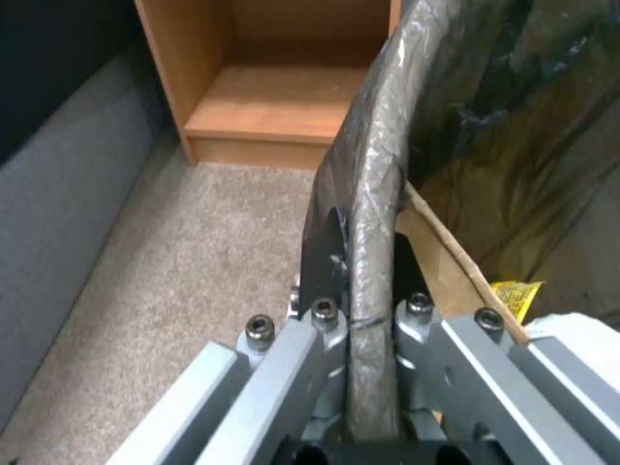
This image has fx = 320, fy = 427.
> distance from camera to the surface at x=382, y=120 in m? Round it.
0.10 meters
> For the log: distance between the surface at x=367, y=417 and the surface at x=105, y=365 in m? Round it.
0.44 meters
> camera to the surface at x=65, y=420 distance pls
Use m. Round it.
0.38 meters
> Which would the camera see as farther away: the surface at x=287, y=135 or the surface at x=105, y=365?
the surface at x=287, y=135
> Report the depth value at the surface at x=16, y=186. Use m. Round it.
0.36 meters
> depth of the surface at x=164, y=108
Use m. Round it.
0.68 meters
